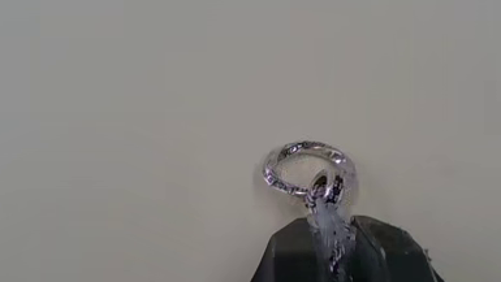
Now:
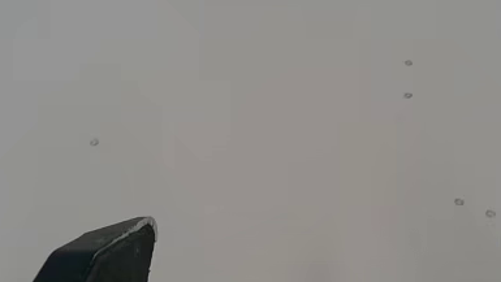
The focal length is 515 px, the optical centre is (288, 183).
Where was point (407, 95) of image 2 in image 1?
[466, 117]
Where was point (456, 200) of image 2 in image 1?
out of view
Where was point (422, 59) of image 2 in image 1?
[490, 48]
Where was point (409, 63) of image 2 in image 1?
[468, 54]
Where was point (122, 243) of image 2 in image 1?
on the gripper
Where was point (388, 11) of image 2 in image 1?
out of view
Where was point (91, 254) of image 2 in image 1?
on the gripper
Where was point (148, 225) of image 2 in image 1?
on the gripper
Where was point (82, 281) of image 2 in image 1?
on the gripper
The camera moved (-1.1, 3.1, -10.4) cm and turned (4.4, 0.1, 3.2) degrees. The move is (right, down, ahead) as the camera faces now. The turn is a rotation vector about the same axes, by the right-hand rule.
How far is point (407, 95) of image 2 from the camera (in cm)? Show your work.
In image 1: (466, 117)
Lens distortion: small
Without the rotation = (466, 117) rotated by (-4.4, -0.1, -3.2) degrees = (461, 147)
Disparity in x = 461 - 407 = 54 px
Pixels from centre = 461 - 288 = 173 px
Depth = (focal length * move right - pixels from centre * move ahead) / disparity = (515 * (-1.1) - 173 * (-10.4)) / 54 = (-566.5 - (-1799.2)) / 54 = 1232.7 / 54 = 22.8 cm
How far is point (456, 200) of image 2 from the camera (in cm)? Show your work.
In image 1: out of view, so can't triangulate
Estimated depth ≈ 19.1 cm
